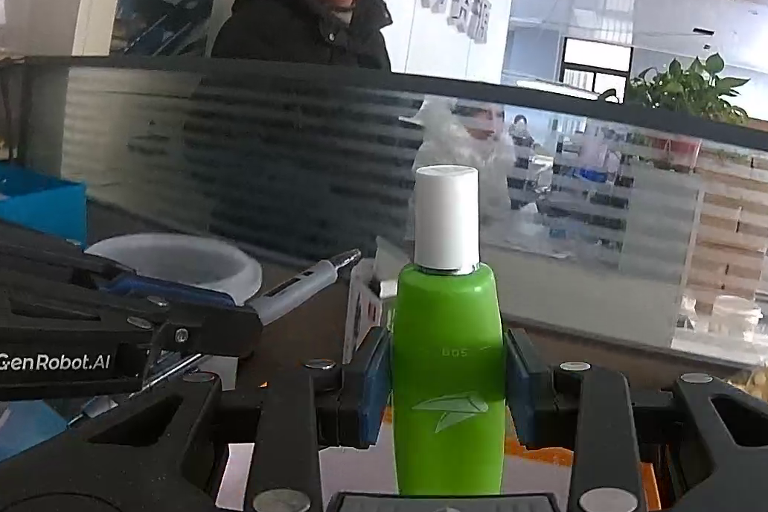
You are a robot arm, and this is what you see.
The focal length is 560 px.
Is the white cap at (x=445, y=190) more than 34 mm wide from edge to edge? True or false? False.
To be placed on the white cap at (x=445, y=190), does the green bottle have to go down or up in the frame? Up.
